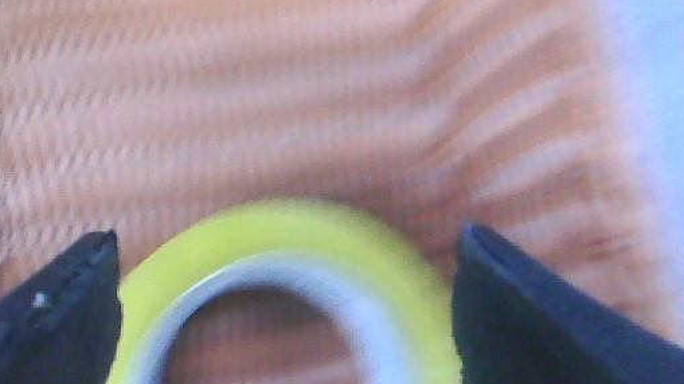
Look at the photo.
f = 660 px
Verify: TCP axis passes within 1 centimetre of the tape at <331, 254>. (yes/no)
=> no
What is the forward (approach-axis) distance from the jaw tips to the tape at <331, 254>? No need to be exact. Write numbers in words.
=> six centimetres
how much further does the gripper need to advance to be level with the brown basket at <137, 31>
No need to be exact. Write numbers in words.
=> fourteen centimetres
